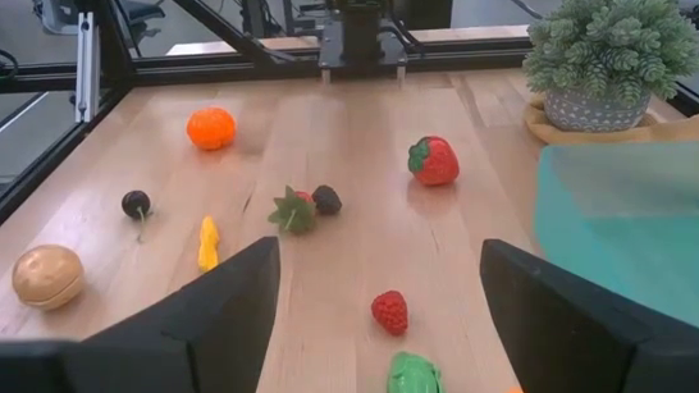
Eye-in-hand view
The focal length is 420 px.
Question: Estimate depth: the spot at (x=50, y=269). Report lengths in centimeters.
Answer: ~28.5 cm.

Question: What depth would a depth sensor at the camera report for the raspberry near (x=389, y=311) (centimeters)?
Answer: ~26.8 cm.

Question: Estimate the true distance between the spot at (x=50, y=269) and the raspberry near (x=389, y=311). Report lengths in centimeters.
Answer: ~23.7 cm.

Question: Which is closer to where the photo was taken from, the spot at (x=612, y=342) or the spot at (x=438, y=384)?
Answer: The spot at (x=612, y=342).

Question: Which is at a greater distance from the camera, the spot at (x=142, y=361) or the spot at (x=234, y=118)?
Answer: The spot at (x=234, y=118).

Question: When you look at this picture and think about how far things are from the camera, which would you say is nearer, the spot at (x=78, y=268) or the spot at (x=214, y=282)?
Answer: The spot at (x=214, y=282).

